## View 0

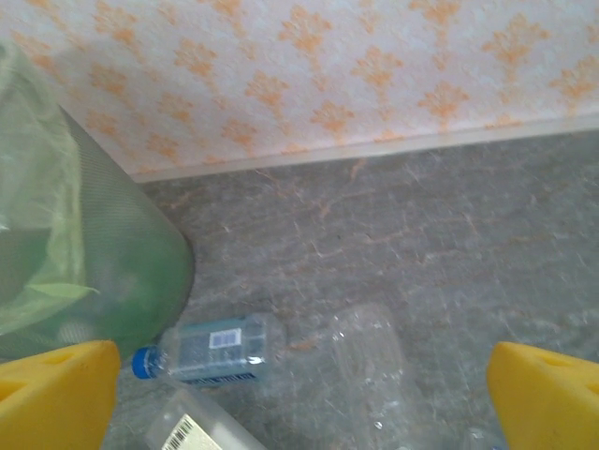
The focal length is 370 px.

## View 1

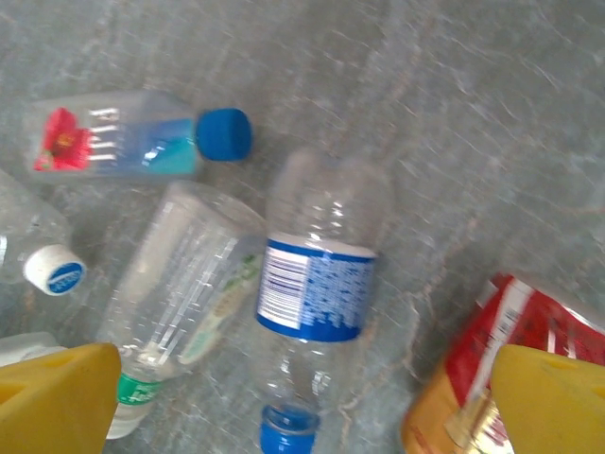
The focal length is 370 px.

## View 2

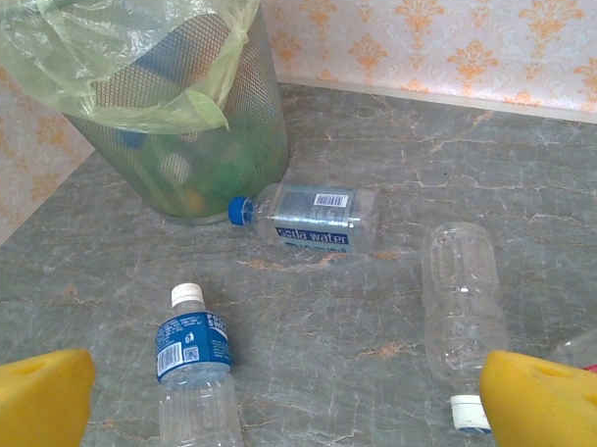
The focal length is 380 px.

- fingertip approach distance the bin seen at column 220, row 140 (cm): 30.7
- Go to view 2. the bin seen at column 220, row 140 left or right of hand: left
